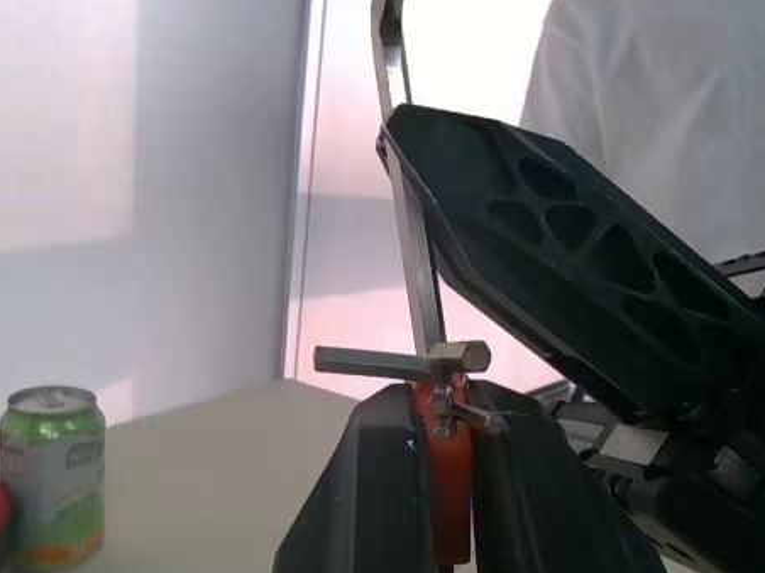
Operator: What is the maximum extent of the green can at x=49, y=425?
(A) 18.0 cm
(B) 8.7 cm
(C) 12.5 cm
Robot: (C)
